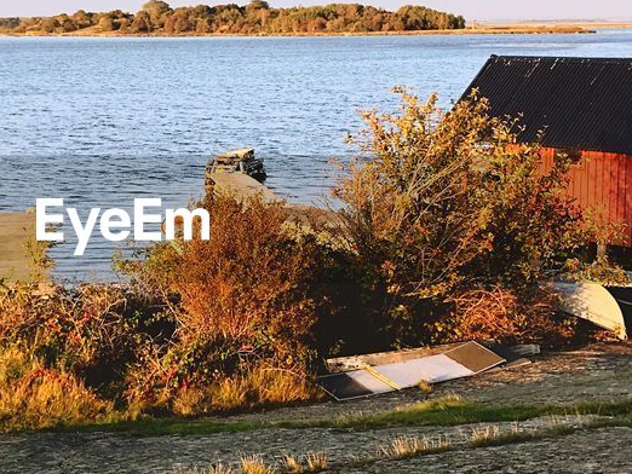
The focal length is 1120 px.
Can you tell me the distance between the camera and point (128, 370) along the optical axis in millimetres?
16164

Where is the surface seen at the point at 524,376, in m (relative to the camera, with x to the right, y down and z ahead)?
(3.08, 2.08, 17.03)

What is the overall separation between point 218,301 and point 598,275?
812 cm

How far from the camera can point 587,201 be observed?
28.9 meters

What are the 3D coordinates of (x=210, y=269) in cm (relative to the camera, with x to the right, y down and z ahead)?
(-167, 50, 1753)

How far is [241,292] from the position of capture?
17385mm

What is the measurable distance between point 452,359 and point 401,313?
235 centimetres

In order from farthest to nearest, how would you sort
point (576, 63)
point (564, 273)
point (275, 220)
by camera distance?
1. point (576, 63)
2. point (564, 273)
3. point (275, 220)

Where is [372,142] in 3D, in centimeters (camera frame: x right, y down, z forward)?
(107, -184, 2186)

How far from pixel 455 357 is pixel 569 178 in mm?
12331

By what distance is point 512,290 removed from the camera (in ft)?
67.2

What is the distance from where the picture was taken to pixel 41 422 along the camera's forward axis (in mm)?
14171

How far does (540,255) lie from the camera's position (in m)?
22.1

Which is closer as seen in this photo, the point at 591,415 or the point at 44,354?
the point at 591,415

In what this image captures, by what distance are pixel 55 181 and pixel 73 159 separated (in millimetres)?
9222

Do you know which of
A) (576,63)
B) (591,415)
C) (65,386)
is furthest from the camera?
(576,63)

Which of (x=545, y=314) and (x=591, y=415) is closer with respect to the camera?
(x=591, y=415)

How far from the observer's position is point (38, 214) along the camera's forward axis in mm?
19800

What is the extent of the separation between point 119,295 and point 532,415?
7.32 metres

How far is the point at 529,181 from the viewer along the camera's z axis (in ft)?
72.3

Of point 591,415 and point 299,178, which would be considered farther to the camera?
point 299,178

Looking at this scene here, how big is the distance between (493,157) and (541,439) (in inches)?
450

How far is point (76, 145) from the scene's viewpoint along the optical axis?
244 ft
